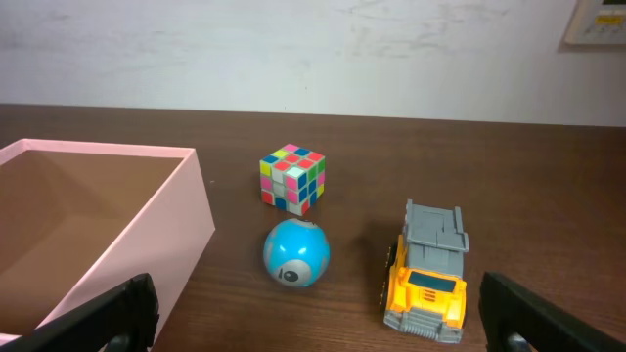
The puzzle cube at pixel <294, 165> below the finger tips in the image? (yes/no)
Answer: no
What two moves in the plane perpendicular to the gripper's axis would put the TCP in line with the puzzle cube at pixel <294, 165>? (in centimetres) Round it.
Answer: left 2 cm, down 7 cm
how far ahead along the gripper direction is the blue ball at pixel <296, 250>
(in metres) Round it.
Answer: 0.14 m
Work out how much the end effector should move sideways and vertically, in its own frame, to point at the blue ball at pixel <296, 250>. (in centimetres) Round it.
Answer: left 1 cm, down 9 cm
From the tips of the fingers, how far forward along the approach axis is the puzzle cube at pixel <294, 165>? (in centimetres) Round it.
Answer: 26 cm
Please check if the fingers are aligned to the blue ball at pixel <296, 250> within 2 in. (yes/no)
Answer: no
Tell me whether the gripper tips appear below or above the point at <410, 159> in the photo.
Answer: below
